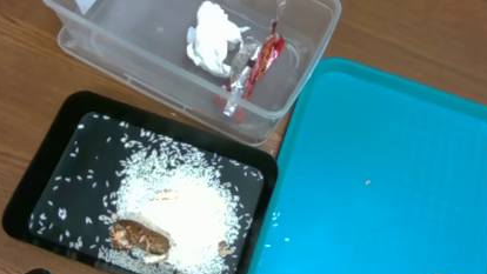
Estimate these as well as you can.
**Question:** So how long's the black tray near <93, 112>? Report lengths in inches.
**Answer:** Approx. 10.9 inches.

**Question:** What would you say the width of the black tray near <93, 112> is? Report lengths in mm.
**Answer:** Approx. 193 millimetres.

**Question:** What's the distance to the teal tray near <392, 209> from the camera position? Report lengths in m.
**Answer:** Approx. 0.480 metres.

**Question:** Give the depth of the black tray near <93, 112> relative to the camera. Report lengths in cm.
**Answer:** Approx. 48.2 centimetres.

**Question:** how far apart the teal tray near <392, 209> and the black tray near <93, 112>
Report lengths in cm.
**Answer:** Approx. 39.6 centimetres.

